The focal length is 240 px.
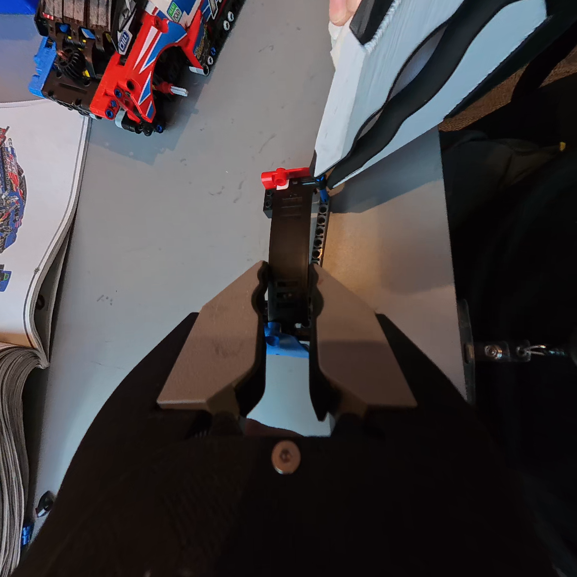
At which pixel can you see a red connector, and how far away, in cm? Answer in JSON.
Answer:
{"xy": [282, 178], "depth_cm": 15.0}

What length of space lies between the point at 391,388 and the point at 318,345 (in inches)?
0.96

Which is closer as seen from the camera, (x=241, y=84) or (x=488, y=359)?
(x=488, y=359)

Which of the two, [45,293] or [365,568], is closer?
[365,568]

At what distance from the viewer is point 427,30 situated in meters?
0.088

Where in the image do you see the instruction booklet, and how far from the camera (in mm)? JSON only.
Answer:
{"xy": [37, 218], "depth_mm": 238}

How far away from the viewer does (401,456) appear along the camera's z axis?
5.0 centimetres

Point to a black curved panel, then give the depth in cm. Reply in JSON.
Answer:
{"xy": [290, 237], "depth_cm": 14.2}

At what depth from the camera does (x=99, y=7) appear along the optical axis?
16.3 centimetres

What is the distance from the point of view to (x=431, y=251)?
160mm

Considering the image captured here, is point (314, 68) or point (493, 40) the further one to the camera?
point (314, 68)

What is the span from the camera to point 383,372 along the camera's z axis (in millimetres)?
72

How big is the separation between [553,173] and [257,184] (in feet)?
0.629

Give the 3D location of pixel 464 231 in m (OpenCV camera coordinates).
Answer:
(0.138, -0.045, 0.190)

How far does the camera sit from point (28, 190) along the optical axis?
0.816 feet

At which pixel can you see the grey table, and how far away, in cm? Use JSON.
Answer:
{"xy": [187, 218], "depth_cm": 20.6}

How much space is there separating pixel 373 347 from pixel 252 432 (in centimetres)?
13.3

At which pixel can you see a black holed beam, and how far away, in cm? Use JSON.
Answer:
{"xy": [320, 231], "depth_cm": 17.1}

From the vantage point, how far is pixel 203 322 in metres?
0.090

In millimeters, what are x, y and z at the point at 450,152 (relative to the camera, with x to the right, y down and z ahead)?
(163, -136, 243)

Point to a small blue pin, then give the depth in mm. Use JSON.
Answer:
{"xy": [321, 184], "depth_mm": 153}

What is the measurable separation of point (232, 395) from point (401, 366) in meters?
0.050

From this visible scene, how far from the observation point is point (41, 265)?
8.46 inches
